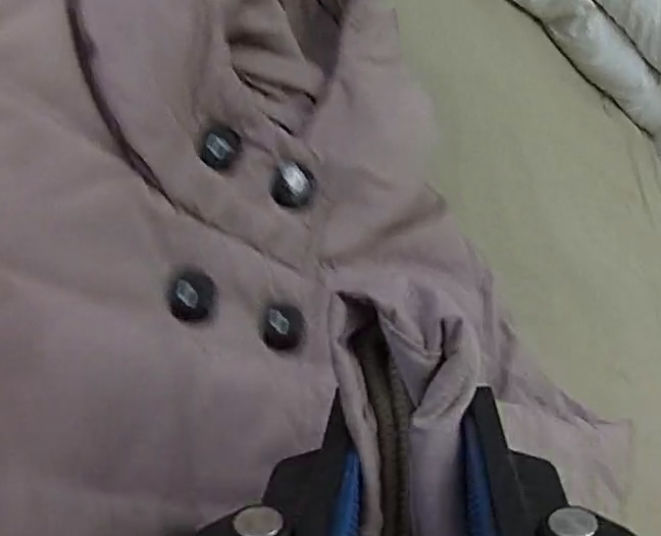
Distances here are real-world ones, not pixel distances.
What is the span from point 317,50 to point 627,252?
628 millimetres

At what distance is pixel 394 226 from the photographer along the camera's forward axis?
37.4 centimetres

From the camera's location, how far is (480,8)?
79.0 cm

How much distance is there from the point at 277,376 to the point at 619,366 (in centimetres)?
53.1

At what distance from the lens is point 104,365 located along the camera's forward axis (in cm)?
23.3

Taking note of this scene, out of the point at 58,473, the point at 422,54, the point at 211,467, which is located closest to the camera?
the point at 58,473

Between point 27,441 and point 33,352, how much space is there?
0.033 meters

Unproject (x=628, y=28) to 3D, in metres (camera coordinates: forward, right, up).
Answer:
(0.933, 0.508, 0.416)

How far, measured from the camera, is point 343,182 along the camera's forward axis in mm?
355

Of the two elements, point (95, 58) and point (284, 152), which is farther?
point (284, 152)

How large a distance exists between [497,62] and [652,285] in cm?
42.6

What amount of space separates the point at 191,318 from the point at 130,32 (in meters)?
0.135

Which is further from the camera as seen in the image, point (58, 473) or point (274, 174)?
point (274, 174)

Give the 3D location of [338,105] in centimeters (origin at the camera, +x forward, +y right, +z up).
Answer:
(36.6, 0.4, 9.7)

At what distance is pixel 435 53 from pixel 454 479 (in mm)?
588

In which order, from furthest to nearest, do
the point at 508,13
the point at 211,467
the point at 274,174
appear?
the point at 508,13
the point at 274,174
the point at 211,467

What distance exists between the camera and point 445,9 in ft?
2.288

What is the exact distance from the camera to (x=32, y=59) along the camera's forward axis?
0.247m

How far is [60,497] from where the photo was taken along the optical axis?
0.200 meters

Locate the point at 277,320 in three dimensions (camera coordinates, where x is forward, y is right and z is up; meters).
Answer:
(0.307, -0.026, -0.026)

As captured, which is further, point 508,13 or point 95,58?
point 508,13

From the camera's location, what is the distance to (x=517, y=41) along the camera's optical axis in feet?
2.768

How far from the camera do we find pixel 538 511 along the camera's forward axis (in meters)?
0.085
